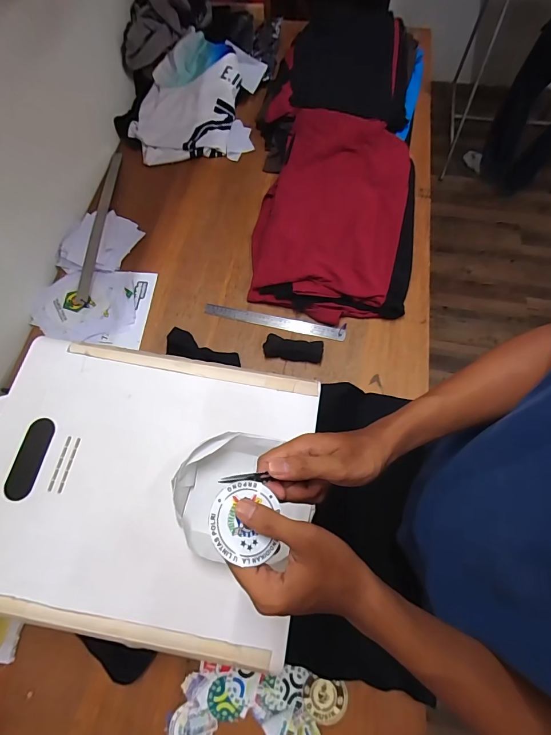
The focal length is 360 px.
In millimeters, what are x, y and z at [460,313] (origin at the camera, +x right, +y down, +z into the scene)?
(886, -258, 1725)

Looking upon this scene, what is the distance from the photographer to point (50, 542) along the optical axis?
509 mm

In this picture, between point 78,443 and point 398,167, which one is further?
point 398,167

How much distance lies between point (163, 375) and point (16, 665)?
1.775 feet

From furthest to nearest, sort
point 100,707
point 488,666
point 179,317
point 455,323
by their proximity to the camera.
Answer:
point 455,323
point 179,317
point 100,707
point 488,666

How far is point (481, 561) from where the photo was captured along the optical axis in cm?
34.8

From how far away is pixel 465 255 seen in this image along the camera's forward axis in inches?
72.41

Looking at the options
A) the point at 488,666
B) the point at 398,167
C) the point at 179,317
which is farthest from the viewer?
the point at 398,167

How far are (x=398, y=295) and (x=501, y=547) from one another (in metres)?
0.594

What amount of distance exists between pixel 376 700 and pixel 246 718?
20.7 centimetres

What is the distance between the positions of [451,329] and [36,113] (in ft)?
5.587

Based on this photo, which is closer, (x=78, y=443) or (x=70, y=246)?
(x=78, y=443)

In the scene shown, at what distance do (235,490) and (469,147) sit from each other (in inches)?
100.86

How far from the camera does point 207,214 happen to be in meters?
0.950

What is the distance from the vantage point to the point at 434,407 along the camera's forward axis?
14.87 inches

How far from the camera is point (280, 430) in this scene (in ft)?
1.911

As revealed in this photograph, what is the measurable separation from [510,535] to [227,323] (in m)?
0.650

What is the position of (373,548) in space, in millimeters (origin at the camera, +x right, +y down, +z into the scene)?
(185, 343, 682)

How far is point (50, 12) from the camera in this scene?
965 millimetres

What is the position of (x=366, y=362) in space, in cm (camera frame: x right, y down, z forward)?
(19.8, -1.1, 78.8)

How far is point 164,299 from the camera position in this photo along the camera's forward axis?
844 millimetres

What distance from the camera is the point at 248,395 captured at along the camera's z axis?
0.586 m

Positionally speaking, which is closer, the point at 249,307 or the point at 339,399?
the point at 339,399
